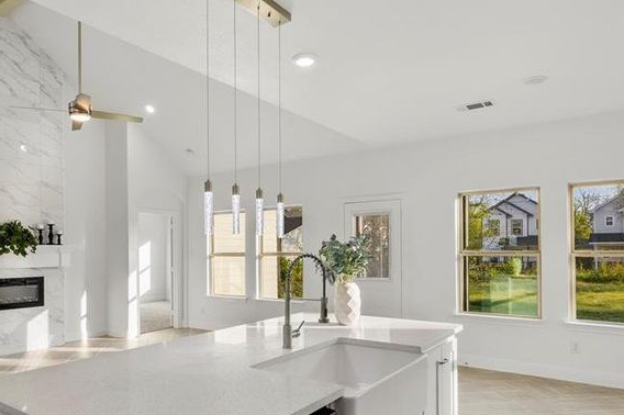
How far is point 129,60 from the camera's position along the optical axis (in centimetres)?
572

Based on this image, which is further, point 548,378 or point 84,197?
point 84,197

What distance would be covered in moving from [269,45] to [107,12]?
40.0 inches

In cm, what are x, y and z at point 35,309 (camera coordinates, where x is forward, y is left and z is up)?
(584, 374, -137)

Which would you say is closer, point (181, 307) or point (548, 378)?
point (548, 378)

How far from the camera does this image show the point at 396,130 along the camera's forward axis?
535 centimetres

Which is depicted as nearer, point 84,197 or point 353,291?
point 353,291

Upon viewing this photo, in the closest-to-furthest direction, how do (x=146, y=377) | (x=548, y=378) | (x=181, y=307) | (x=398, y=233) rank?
(x=146, y=377), (x=548, y=378), (x=398, y=233), (x=181, y=307)

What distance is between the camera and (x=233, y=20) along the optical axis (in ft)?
8.82

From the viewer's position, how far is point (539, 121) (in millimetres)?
5130

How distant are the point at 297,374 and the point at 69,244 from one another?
17.8 feet

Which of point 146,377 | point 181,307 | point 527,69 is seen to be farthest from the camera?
point 181,307

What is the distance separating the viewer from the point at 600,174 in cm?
489

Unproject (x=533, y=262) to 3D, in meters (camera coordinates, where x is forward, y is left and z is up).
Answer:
(5.23, -2.34, -0.61)

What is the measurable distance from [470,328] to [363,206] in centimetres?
196

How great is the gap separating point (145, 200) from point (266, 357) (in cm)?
558

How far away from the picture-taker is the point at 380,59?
346cm

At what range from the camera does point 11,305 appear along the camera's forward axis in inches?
221

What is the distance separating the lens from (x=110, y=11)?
2455 mm

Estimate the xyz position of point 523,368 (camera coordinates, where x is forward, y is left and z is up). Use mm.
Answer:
(5068, -2209, -1715)

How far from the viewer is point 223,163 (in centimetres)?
723

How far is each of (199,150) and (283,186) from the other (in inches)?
56.4

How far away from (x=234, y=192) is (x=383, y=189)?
12.2ft
